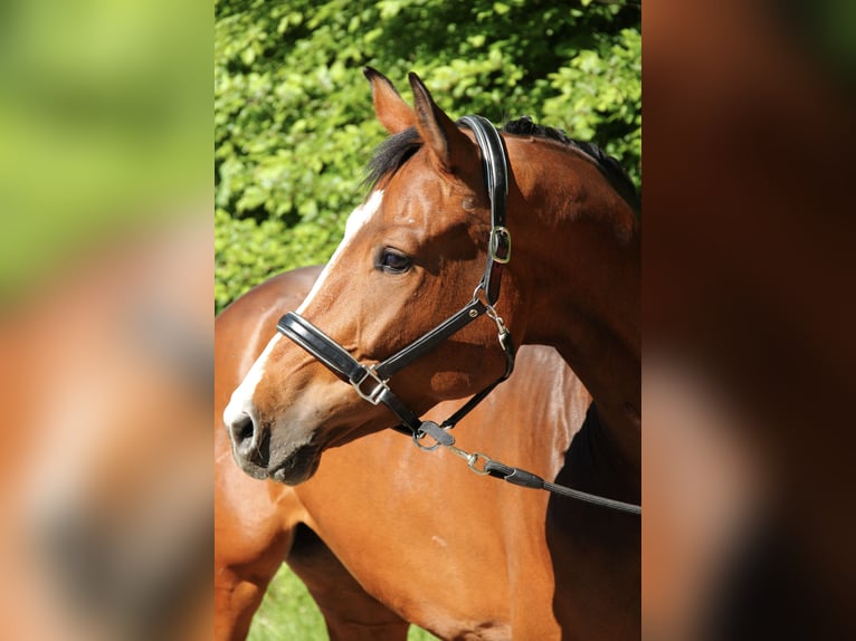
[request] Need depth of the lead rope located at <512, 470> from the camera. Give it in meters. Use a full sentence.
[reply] Looking through the camera, the lead rope located at <512, 470> is about 2.218 m away.
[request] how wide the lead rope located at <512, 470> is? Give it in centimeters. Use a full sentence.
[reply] The lead rope located at <512, 470> is approximately 2.1 cm in width.
